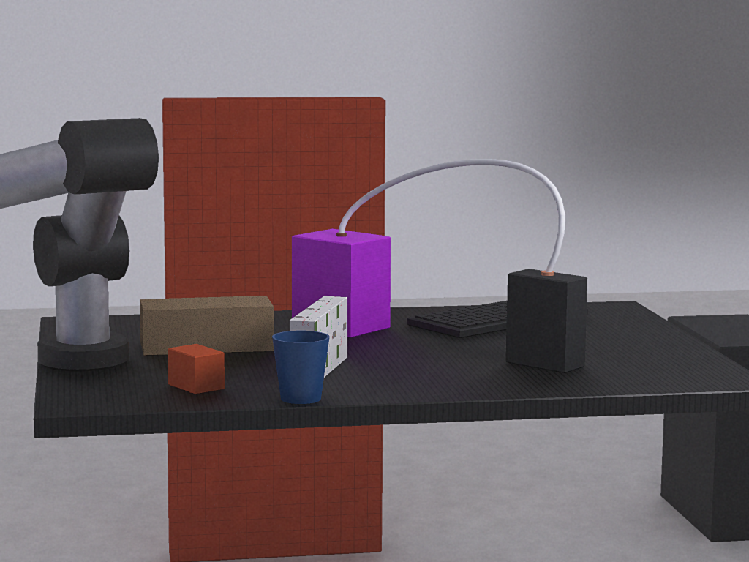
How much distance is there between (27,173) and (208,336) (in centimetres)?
39.1

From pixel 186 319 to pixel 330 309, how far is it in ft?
0.836

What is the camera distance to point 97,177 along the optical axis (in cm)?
244.0

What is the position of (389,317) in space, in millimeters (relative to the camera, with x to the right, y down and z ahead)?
(25, 60, 2889)

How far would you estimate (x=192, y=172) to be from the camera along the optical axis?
155.05 inches

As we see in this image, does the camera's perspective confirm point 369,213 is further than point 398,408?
Yes

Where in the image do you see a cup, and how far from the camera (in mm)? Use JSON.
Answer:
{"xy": [300, 364], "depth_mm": 2383}

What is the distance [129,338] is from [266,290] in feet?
4.021

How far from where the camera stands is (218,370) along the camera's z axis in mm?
2465

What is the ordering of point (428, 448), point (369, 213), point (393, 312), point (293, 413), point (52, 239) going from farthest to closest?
point (428, 448)
point (369, 213)
point (393, 312)
point (52, 239)
point (293, 413)

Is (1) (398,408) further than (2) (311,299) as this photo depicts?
No

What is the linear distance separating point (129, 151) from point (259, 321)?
0.390 m

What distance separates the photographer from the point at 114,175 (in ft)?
8.044

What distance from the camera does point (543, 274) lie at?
8.564 ft

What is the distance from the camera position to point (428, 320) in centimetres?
289.0

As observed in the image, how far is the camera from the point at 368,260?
282.7cm

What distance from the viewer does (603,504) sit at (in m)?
4.565

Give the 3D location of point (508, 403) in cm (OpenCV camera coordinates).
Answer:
(18.8, 17.2, 243.5)
